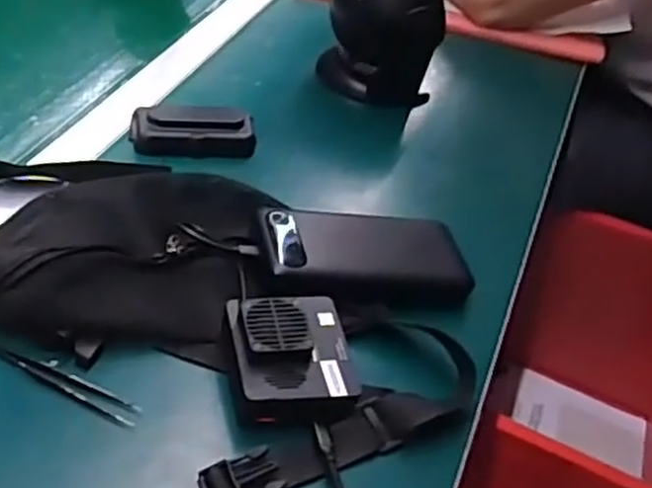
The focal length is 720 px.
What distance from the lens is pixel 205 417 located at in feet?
1.448

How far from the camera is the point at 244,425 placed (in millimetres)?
437

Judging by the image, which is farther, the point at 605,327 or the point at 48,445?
the point at 605,327

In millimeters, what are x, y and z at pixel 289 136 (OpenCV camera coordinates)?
(-38, -97, 679)

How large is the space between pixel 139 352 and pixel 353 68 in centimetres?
42.5

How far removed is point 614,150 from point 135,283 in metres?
0.839

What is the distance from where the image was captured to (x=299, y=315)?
0.448 m

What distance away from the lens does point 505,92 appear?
0.920 metres

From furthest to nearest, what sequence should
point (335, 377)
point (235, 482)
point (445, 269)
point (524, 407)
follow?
point (524, 407), point (445, 269), point (335, 377), point (235, 482)

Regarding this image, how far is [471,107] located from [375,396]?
1.870ft

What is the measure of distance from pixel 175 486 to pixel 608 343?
0.936 metres

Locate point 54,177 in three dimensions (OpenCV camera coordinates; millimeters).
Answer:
(-217, -54, 552)

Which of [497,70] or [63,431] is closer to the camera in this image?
[63,431]

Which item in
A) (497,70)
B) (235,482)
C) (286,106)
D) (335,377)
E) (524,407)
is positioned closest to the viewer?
(235,482)

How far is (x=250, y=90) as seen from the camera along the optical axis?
0.711 m

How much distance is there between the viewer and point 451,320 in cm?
54.3

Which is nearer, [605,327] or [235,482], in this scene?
[235,482]

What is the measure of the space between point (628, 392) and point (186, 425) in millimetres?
911

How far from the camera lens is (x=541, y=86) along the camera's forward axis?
893 millimetres

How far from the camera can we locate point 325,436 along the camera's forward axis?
1.411 ft

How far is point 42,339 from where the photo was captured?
0.441m

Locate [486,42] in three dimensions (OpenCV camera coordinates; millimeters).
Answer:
(174, -230, 920)

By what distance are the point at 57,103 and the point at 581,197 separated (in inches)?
31.46
